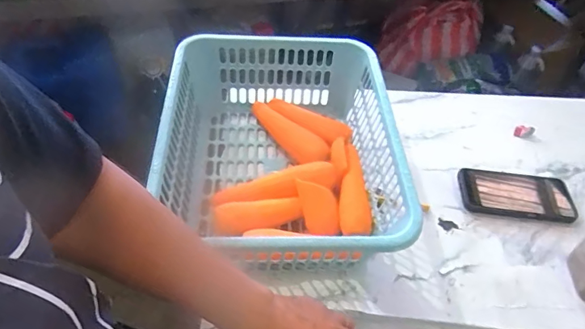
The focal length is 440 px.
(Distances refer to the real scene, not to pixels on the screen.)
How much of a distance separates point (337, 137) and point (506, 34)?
147.2 cm

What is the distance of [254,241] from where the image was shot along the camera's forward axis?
46.9 centimetres

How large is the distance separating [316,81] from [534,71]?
53.55 inches

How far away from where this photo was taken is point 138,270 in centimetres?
38.1

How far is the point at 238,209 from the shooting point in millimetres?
608

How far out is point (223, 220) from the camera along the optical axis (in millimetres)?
603

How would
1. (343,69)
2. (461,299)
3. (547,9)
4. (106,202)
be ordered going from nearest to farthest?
(106,202), (461,299), (343,69), (547,9)

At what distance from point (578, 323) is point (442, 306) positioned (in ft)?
0.537

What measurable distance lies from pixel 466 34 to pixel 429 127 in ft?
3.686

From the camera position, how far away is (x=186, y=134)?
2.146 ft

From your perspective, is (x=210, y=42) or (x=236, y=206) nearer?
(x=236, y=206)

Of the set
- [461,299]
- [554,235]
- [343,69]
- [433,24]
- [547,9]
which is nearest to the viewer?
[461,299]

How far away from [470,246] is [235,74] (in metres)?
0.452

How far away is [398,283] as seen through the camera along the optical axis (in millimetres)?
586

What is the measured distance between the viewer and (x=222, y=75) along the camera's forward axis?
0.746 m

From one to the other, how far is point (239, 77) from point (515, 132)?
493mm

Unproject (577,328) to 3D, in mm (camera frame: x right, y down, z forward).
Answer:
(349, 200, 552)

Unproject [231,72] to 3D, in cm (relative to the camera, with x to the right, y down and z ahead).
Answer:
(-10.3, -15.6, 74.2)

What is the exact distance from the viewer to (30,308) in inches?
7.62

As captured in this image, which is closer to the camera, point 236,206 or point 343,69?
point 236,206

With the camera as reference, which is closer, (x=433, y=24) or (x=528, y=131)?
(x=528, y=131)

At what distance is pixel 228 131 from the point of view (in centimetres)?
74.4

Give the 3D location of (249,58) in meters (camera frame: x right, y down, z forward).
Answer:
(-0.071, -0.176, 0.725)
